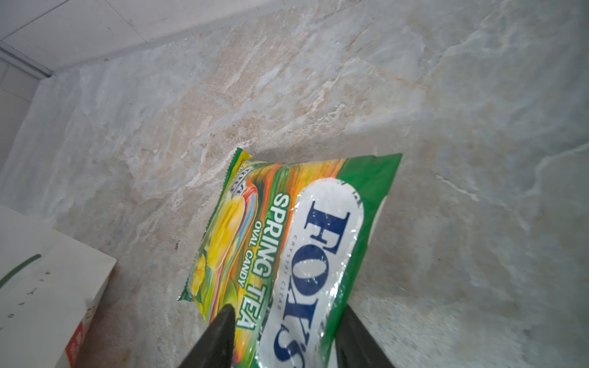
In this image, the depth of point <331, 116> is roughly nineteen centimetres.
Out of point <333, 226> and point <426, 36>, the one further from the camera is point <426, 36>.
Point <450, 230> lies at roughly thirteen centimetres from the camera.
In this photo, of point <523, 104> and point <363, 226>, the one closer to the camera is point <363, 226>.
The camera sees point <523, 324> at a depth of eleven centimetres.
